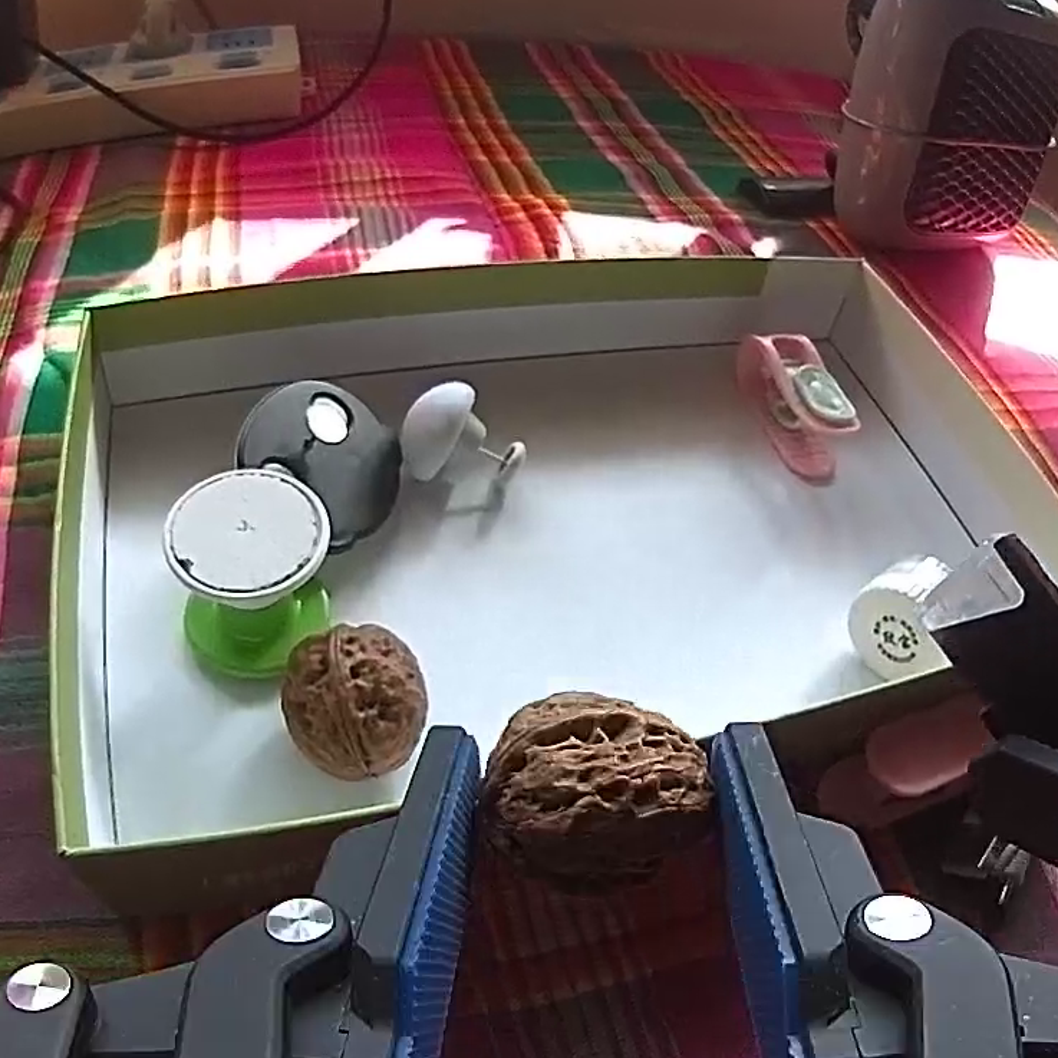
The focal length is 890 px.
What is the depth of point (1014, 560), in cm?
12.6
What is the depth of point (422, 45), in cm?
45.1
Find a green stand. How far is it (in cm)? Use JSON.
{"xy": [228, 640], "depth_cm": 17.7}
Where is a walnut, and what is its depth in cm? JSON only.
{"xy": [348, 686], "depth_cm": 15.7}
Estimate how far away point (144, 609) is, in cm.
18.3
